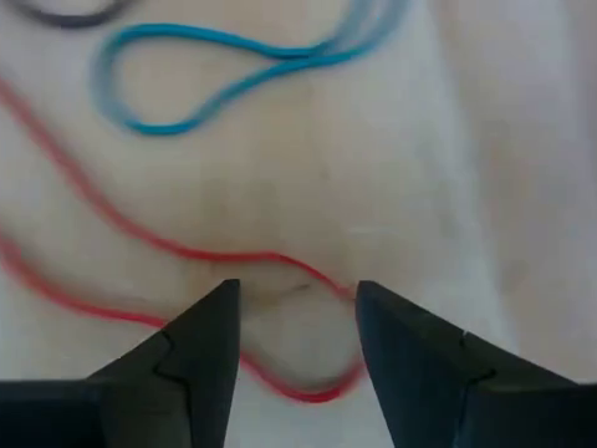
Find the depth of point (282, 57). (in mm) Roughly is fine. Answer: 101
Find the depth of point (87, 418). (in mm) Roughly is fine. Answer: 34
Find the depth of point (583, 149). (in mm) Roughly is fine. Answer: 125
Find the depth of point (52, 329). (in mm) Roughly is fine. Answer: 89
